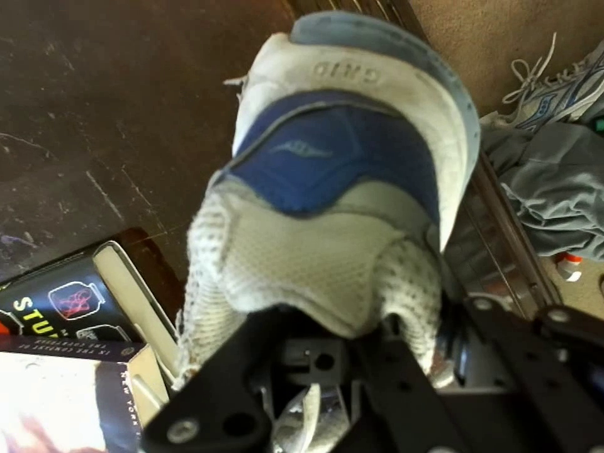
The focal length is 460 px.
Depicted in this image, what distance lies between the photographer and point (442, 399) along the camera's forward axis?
0.274ft

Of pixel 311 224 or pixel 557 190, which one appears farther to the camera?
pixel 557 190

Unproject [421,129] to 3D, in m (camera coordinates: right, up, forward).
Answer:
(0.037, 0.030, 0.140)

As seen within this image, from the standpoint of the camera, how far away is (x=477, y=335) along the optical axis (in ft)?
0.37

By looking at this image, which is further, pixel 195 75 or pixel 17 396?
pixel 17 396

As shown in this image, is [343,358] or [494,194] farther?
[494,194]

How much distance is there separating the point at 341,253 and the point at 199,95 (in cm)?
17.7

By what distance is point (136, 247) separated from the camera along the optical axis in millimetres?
317

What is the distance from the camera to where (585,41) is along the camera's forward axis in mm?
802

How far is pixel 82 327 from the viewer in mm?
324

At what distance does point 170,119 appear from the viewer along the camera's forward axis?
0.27m

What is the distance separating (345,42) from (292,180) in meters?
0.05

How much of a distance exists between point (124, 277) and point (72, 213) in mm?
56

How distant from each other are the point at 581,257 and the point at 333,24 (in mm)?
904

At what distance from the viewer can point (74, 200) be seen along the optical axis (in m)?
0.32

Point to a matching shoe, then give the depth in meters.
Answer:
(576, 88), 0.770 meters

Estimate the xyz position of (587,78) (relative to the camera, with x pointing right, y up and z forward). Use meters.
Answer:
(0.489, 0.253, 0.759)

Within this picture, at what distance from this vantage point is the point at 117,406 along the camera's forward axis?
29.8 centimetres
